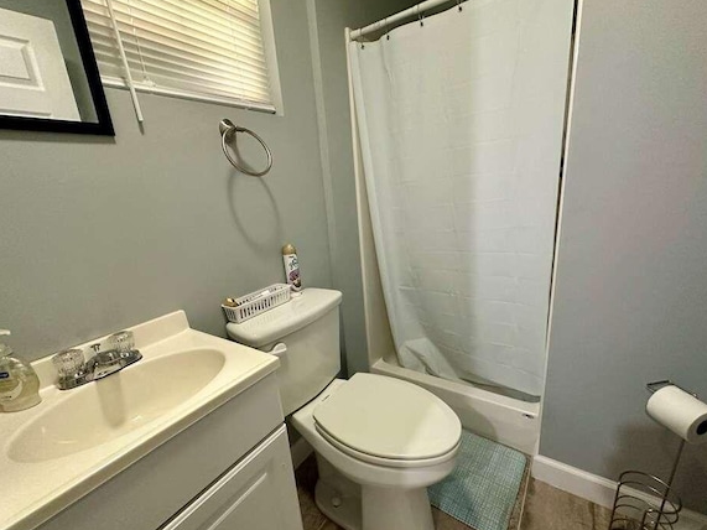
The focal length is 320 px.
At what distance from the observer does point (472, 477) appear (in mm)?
1257

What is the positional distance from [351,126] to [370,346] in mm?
1058

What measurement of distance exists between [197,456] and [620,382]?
1.24 meters

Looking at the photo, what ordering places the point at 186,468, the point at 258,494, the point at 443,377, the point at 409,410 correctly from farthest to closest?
the point at 443,377 → the point at 409,410 → the point at 258,494 → the point at 186,468

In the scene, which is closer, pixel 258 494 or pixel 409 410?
pixel 258 494

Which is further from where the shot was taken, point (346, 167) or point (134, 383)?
point (346, 167)

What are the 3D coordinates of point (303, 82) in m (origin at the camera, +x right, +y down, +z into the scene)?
(-0.19, -0.71, 1.27)

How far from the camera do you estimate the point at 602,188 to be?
0.94m

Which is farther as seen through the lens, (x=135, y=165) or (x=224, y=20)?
(x=224, y=20)

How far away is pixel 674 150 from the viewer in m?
0.84

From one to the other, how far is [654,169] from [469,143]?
543 millimetres

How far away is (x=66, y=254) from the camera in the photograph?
2.42 feet

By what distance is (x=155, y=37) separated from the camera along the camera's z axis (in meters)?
0.91

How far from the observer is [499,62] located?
42.6 inches

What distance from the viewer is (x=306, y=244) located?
1.35 meters

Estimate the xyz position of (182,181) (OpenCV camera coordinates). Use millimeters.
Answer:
(-493, -240, 933)

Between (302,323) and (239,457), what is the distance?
433 millimetres

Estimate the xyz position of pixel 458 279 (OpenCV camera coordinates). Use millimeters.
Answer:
(453, 64, 1357)

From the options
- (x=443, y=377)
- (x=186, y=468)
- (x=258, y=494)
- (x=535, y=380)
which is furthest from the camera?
(x=443, y=377)

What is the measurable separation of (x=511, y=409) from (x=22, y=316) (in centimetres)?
159

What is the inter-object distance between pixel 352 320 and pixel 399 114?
95cm

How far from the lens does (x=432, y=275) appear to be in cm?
142

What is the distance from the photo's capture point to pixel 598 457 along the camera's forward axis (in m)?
1.10
